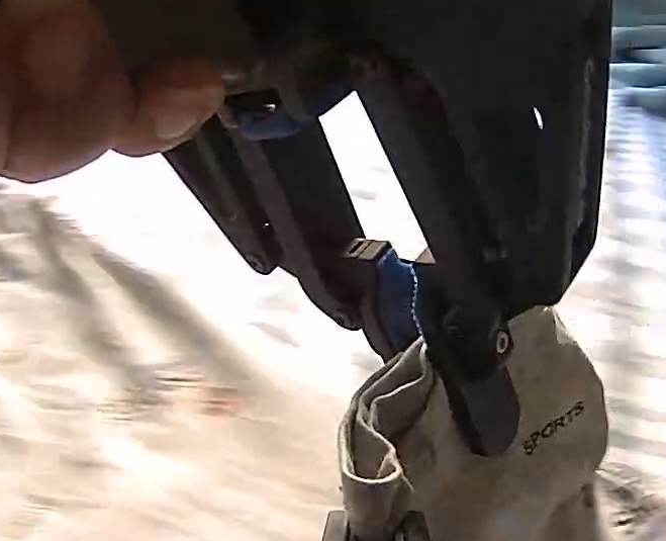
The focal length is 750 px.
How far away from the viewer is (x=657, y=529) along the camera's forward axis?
29.8 cm

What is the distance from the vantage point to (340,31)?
11.7cm

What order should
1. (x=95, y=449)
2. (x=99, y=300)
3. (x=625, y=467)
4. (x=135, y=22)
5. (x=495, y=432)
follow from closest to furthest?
(x=135, y=22) → (x=495, y=432) → (x=95, y=449) → (x=625, y=467) → (x=99, y=300)

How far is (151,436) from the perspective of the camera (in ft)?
1.011

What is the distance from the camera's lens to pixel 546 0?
0.105 m

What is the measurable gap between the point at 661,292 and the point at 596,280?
0.153 ft

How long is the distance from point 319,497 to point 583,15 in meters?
0.230

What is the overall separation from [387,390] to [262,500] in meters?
0.155

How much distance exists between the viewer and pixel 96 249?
1.294ft

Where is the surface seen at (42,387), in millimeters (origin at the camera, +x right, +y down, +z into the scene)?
(-132, 51, 323)

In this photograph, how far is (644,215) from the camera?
558 mm

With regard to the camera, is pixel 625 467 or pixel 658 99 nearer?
pixel 625 467

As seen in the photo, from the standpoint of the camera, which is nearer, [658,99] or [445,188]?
[445,188]

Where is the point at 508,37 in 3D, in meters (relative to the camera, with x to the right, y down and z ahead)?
(0.026, -0.036, 0.110)

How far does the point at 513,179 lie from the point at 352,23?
3.9cm

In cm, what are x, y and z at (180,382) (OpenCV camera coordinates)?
(-7.0, 5.0, 33.6)

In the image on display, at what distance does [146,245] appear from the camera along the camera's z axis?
429 millimetres

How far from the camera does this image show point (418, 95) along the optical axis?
124mm

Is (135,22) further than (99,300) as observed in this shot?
No

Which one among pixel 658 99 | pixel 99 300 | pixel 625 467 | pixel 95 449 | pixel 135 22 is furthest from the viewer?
pixel 658 99

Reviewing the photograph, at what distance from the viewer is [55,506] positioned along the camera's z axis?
0.890 ft

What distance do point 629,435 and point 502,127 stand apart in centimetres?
27.6

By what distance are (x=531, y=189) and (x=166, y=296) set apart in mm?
268
